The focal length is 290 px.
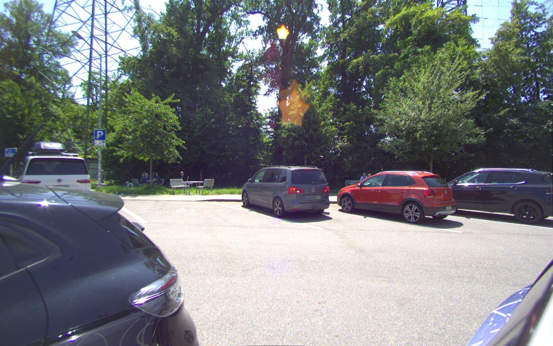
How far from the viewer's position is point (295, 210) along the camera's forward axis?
886 cm

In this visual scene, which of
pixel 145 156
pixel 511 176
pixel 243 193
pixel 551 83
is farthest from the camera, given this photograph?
pixel 551 83

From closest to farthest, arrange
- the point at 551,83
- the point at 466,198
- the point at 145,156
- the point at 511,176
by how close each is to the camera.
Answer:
the point at 511,176
the point at 466,198
the point at 145,156
the point at 551,83

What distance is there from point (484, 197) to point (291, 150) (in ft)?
36.9

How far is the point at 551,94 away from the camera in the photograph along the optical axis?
2204cm

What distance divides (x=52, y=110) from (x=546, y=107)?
59.6 m

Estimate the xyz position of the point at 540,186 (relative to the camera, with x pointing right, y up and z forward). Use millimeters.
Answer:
(7714, -463, 8241)

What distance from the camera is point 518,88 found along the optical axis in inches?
848

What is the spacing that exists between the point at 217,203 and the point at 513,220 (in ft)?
33.6

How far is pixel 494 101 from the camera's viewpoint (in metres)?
21.1

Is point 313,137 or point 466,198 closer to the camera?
point 466,198

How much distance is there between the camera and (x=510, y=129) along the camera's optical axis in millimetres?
19026

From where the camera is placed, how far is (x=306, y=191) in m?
8.82

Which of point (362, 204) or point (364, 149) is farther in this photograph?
point (364, 149)

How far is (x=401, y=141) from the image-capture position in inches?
692

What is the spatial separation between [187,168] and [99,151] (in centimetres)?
1044

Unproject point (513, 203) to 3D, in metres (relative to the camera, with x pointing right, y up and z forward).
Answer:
(7.30, -0.98, 8.66)

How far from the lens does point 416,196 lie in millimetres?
8189

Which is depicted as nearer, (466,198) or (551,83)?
(466,198)

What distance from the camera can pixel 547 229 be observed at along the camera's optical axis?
7313mm

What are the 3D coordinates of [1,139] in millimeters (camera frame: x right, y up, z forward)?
(-24619, 2584, 25895)

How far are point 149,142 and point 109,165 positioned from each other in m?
16.2

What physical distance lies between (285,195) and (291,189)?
1.11 ft
